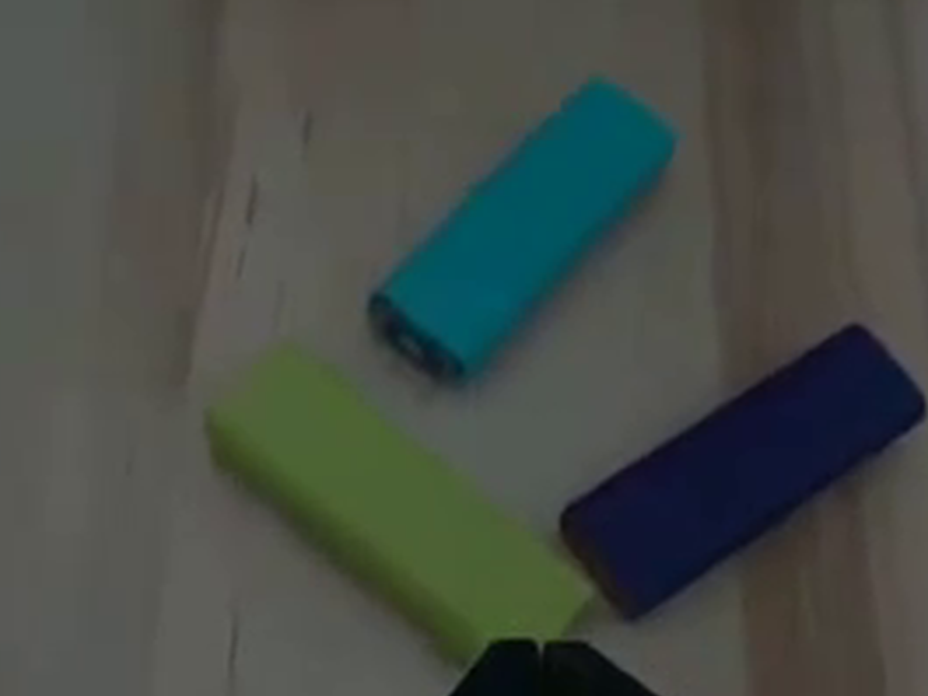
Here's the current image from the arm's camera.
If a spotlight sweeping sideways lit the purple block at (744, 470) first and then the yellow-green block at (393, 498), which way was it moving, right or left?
left
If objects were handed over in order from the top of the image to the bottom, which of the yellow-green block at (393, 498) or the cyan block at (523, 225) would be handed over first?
the cyan block
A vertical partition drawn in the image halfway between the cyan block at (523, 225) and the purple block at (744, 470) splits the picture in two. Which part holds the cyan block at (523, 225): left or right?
left
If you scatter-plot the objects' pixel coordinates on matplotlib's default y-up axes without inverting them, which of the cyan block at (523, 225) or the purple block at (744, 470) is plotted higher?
the purple block
